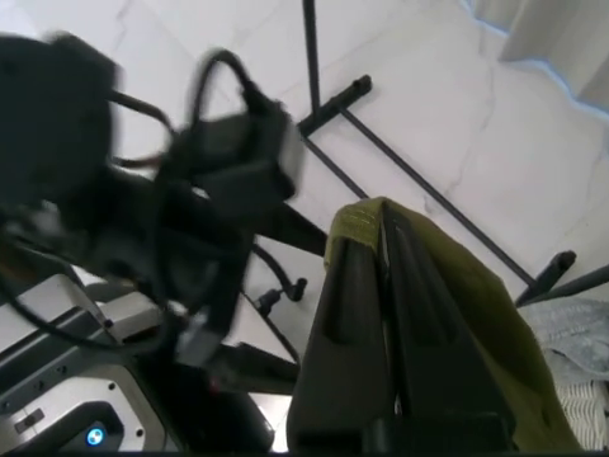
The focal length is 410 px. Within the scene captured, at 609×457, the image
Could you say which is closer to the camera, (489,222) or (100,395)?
(100,395)

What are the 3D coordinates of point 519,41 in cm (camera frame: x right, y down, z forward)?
(62.4, -54.5, 113.5)

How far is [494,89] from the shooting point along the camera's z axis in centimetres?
117.0

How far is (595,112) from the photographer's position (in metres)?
1.116

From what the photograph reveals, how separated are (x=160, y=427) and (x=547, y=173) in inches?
42.52

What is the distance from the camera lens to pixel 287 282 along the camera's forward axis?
0.982 metres

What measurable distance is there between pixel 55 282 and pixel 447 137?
97.9 cm

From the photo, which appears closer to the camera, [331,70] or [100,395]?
[100,395]

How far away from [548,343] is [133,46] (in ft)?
4.398

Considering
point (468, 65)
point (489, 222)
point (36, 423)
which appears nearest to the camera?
point (36, 423)

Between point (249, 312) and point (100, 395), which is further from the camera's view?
point (249, 312)

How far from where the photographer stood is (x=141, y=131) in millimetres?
1167

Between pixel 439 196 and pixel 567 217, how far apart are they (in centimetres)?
34.2

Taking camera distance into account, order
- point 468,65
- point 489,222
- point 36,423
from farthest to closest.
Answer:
point 468,65 > point 489,222 > point 36,423

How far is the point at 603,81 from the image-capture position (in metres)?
1.040

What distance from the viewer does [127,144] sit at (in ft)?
3.796

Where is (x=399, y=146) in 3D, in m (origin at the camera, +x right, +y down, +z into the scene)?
(0.261, -0.227, 1.118)

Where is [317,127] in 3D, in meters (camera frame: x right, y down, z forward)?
(0.037, -0.282, 1.144)

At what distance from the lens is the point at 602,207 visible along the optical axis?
1.019 meters

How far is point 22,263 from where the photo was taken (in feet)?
1.700

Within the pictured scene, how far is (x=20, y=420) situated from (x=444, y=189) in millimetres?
957

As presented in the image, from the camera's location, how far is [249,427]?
65.9 centimetres

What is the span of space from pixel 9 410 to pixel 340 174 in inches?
32.42
